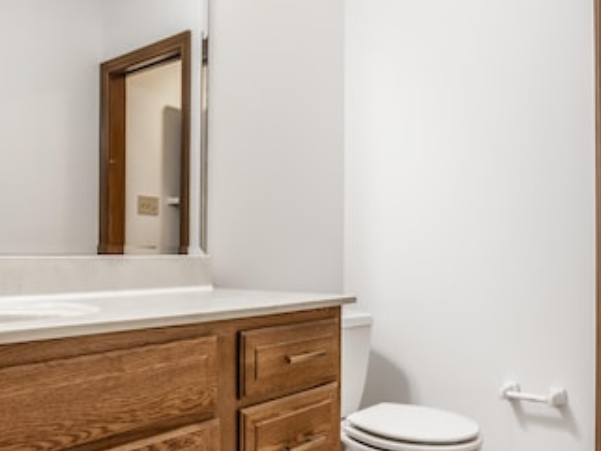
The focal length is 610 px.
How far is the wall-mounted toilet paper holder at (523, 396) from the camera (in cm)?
194.0
